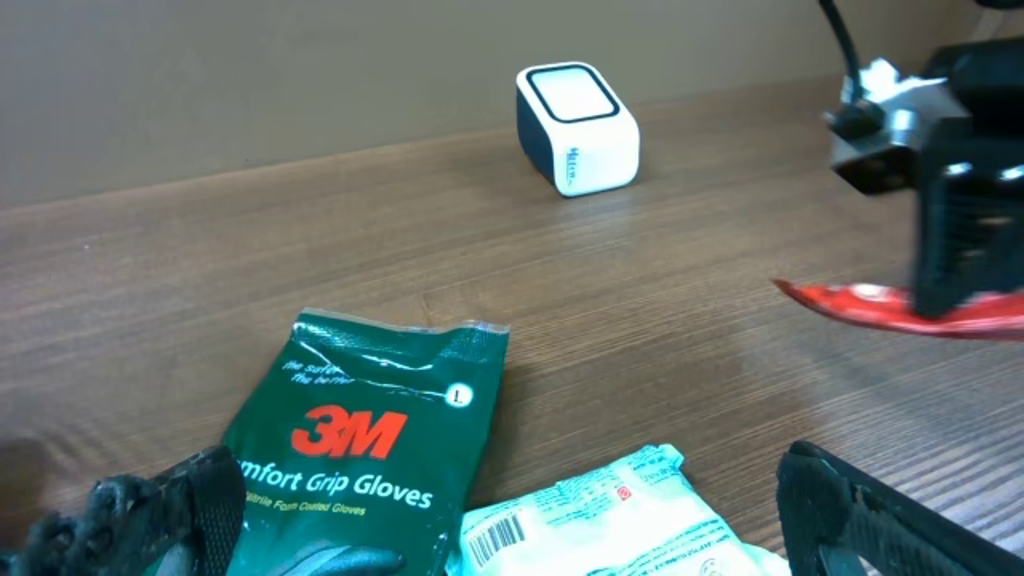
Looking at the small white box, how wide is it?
About 11.3 cm, judging by the image.
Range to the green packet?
26.4 cm.
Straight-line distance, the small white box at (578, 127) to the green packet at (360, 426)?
Estimated: 32.1 cm.
